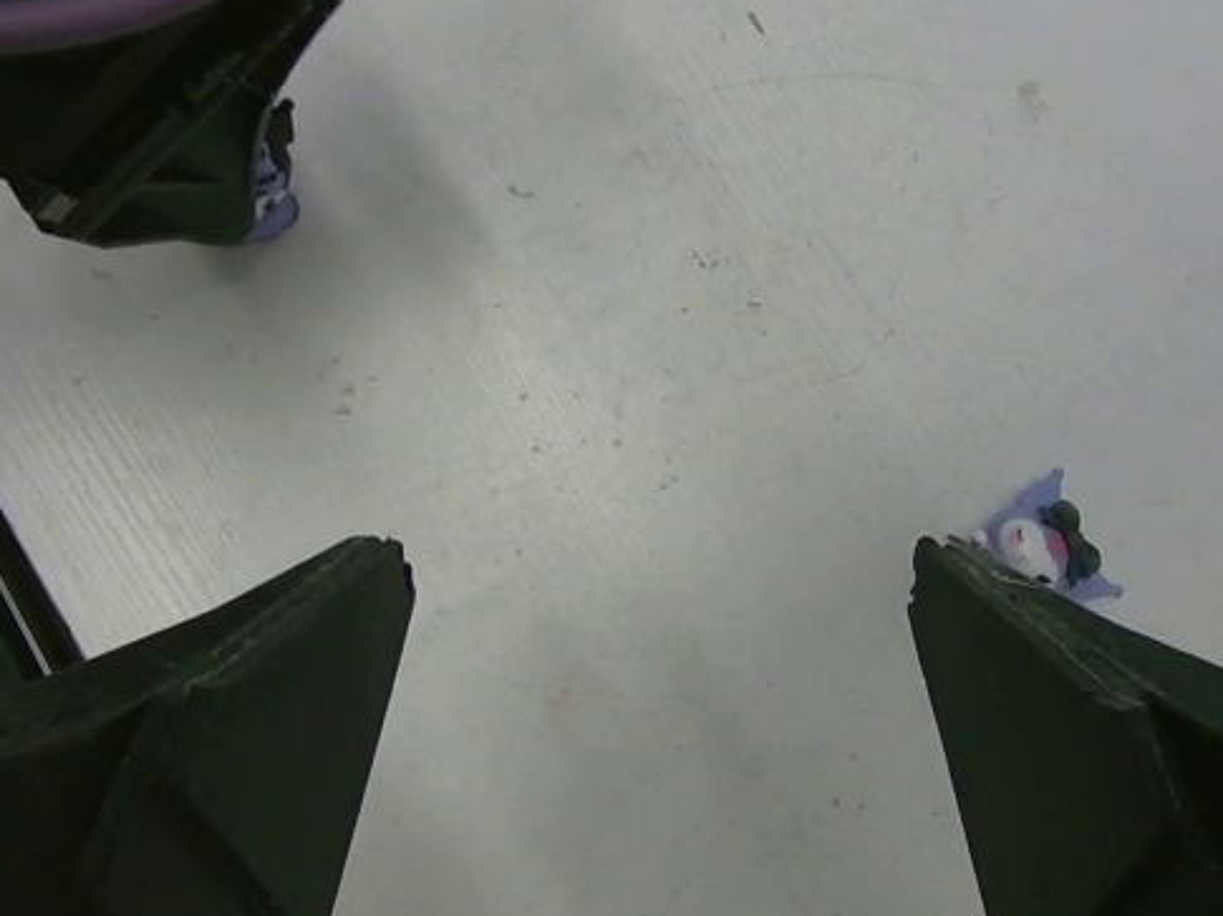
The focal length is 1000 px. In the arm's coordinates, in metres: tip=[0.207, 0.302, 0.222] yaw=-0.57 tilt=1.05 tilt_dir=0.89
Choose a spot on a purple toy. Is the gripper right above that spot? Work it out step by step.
Purple toy: pixel (1032, 533)
Going straight down, the gripper lands at: (537, 540)
Offset right in the picture ~ 0.196 m
Offset up in the picture ~ 0.004 m
Picture right, in the arm's axes = (cos(yaw), sin(yaw)) = (cos(-0.57), sin(-0.57)) = (0.842, -0.540)
Picture up, in the arm's axes = (-sin(yaw), cos(yaw)) = (0.540, 0.842)
Move = offset right * picture right + offset up * picture up = 0.196 * (0.842, -0.540) + 0.004 * (0.540, 0.842) = (0.167, -0.102) m
Target = tip + move = (0.207, 0.302) + (0.167, -0.102) = (0.374, 0.200) m
Length of the move = sqrt(0.167**2 + (-0.102)**2) = 0.196 m
Lined up (within 0.02 m)? 0.196 >= 0.02, so no
